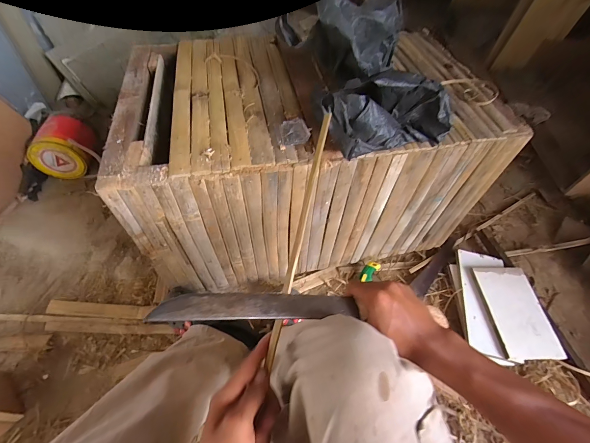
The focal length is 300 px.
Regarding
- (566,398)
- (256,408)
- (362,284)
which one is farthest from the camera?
(566,398)

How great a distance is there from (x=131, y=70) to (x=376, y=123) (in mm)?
543

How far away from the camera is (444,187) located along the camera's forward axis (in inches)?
25.06

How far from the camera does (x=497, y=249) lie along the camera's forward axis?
891 millimetres

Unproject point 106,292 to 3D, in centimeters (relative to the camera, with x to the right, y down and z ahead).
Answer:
(-49.9, 18.9, 78.4)

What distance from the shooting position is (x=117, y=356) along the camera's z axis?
0.710 meters

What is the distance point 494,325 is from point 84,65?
5.251ft

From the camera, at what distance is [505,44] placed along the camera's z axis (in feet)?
5.153

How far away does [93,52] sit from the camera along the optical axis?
1.136 meters

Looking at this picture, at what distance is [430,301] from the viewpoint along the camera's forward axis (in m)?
0.809

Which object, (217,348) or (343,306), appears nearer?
(343,306)

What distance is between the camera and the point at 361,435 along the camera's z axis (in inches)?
9.25

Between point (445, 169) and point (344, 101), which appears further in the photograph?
point (445, 169)

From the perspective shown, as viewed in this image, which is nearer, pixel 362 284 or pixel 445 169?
pixel 362 284

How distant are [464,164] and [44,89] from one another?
1.441 metres

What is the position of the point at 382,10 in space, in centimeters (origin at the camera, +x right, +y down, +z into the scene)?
(14.4, -34.9, 49.0)

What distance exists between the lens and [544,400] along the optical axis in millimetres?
293

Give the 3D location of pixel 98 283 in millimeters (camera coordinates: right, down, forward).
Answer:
(-531, 168, 802)

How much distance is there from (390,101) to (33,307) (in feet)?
3.166

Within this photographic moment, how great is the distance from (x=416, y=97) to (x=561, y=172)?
1037 millimetres

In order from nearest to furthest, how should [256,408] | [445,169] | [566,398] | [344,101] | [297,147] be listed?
[256,408], [344,101], [297,147], [445,169], [566,398]

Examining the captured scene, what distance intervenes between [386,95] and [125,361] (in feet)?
2.621

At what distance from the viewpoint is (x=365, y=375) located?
0.251 m
